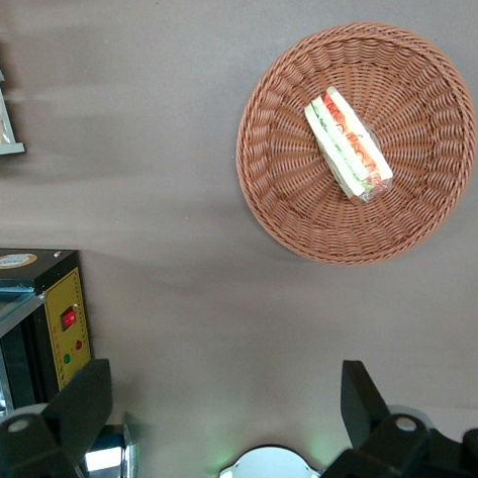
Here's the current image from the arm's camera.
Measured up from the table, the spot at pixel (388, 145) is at 16mm.
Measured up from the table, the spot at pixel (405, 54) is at 40mm.
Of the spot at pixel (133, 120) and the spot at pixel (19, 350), the spot at pixel (19, 350) is higher.
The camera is 554mm above the table.
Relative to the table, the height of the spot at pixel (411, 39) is 55mm.
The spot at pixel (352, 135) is 88mm above the table.
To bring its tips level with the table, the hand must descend 414mm.
